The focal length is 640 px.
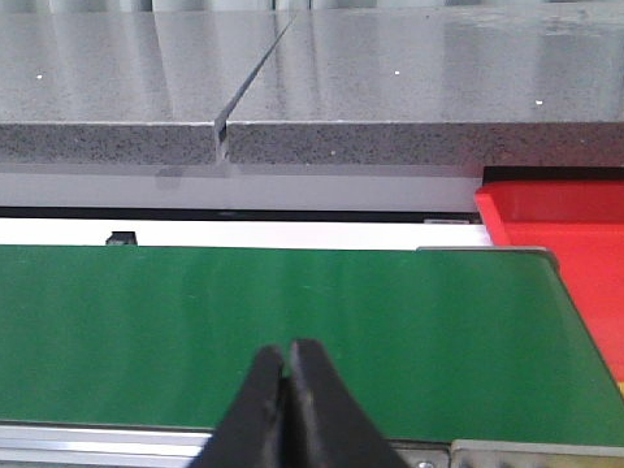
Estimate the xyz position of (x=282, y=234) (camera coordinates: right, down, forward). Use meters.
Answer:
(-0.025, 0.001, 0.555)

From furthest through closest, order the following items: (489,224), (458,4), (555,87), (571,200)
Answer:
(458,4) > (555,87) > (571,200) > (489,224)

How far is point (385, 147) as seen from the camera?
52.9 cm

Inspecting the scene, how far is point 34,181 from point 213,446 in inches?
22.22

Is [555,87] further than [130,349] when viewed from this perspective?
Yes

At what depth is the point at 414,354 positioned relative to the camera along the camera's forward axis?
0.303 metres

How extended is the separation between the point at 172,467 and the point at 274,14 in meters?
0.890

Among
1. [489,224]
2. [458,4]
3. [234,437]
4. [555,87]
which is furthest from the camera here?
[458,4]

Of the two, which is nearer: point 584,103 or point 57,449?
point 57,449

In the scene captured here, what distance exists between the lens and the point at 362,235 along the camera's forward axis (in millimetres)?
549

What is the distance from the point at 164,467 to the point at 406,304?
0.472 feet

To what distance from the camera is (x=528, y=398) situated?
0.909ft

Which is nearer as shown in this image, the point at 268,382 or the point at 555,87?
the point at 268,382

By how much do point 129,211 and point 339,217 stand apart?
198 mm

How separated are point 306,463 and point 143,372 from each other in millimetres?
227

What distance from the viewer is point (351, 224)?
56.9cm

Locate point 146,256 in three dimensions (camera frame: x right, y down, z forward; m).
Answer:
(-0.100, 0.014, 0.384)

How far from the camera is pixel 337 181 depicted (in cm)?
56.4

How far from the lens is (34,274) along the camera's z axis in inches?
14.48

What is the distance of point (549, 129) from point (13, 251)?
15.73 inches

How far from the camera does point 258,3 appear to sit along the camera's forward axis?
107.2 cm

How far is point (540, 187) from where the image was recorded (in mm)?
541

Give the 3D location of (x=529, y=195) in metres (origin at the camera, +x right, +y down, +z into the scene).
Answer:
(0.181, -0.032, 0.545)
